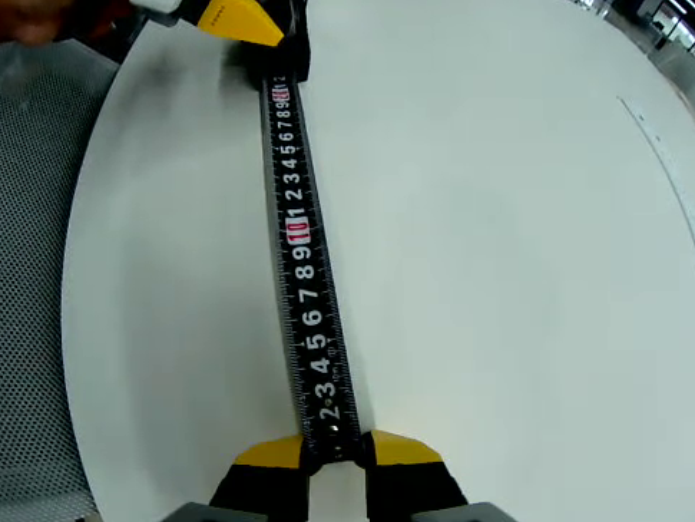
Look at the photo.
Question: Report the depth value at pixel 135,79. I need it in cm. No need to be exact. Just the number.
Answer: 20

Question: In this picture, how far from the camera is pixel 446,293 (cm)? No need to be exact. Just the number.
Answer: 14

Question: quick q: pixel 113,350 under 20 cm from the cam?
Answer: Yes

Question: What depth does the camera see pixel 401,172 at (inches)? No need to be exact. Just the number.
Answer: 6

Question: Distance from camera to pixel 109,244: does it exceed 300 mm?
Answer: No

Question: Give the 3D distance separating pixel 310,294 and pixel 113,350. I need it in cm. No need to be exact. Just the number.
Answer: 12

